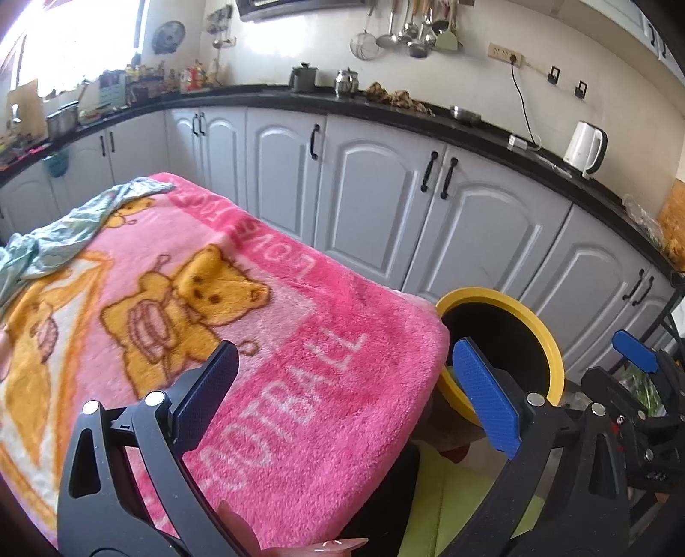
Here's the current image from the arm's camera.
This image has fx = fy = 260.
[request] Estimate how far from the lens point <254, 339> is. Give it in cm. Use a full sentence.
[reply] In camera coordinates, point <254, 339> has a depth of 25.8 cm.
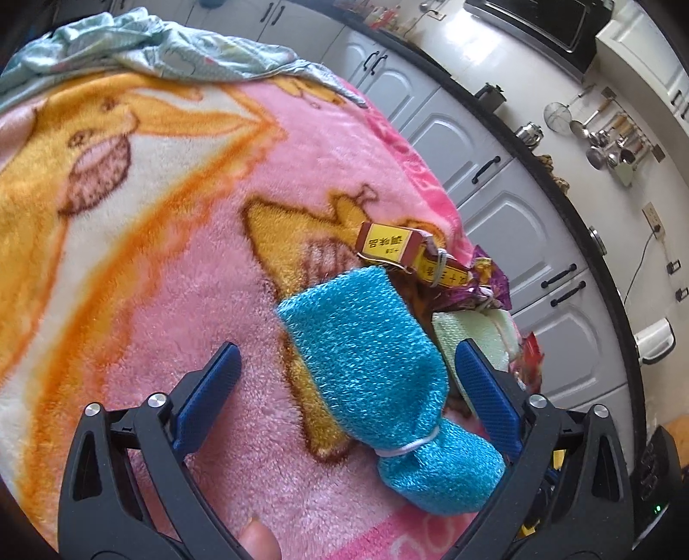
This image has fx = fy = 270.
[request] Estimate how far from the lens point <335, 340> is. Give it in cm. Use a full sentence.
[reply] In camera coordinates, point <335, 340> has a depth of 10.6 cm.
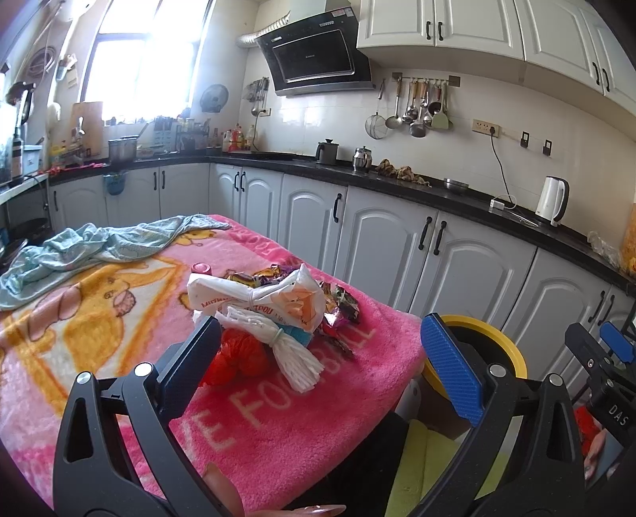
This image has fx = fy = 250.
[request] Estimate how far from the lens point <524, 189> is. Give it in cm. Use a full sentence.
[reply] In camera coordinates, point <524, 189> has a depth of 91.7 cm.
